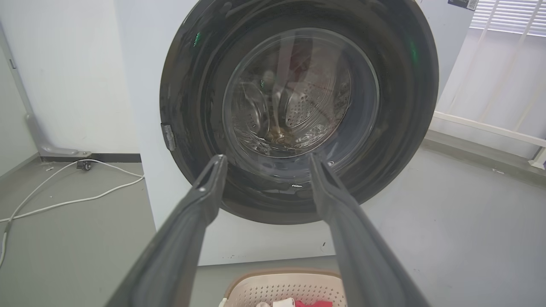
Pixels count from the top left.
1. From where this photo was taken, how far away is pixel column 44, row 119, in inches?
Pixel column 44, row 119 sits 35.5 inches from the camera.
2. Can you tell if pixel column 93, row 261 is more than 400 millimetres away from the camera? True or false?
True
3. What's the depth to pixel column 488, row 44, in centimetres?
The z-distance from the camera to pixel column 488, row 44 is 132.1 centimetres.
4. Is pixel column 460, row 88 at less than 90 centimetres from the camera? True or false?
False
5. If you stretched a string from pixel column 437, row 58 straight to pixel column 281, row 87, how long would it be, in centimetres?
As the crow flies, pixel column 437, row 58 to pixel column 281, row 87 is 26.6 centimetres.
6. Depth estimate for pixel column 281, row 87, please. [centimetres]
The estimated depth of pixel column 281, row 87 from the camera is 41.2 centimetres.
